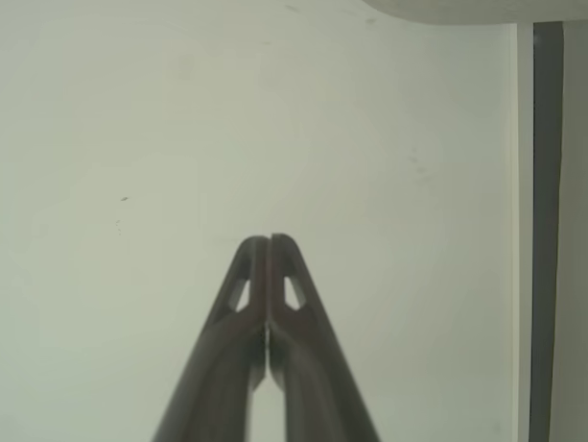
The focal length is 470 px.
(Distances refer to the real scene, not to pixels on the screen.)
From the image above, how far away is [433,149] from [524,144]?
0.135 metres

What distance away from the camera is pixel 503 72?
0.609 meters

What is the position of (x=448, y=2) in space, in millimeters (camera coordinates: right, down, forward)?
(90, -128, 271)

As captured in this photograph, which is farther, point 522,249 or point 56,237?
point 522,249

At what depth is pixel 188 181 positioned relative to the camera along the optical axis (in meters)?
0.574

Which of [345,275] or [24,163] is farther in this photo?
[345,275]

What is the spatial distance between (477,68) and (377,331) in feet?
1.278

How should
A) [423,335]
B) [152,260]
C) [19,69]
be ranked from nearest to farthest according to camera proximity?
[19,69], [152,260], [423,335]

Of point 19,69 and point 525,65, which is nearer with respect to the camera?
point 19,69

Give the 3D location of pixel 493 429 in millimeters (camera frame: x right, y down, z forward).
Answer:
(341, 356, 824)

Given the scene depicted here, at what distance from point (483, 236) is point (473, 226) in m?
0.027

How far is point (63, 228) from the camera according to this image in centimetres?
56.4

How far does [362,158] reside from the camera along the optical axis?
61.0 centimetres

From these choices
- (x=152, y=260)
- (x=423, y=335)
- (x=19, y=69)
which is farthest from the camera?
(x=423, y=335)

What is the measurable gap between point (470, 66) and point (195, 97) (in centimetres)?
35.0

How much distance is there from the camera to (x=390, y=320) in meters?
0.704

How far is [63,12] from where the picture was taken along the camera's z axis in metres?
0.483

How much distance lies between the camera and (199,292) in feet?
2.056

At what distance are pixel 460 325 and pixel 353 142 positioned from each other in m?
0.344

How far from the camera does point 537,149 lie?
2.147 ft

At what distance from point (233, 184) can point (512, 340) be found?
52.1cm

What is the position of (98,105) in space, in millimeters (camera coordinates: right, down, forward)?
(-224, -132, 524)

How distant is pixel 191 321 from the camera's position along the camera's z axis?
2.097 ft
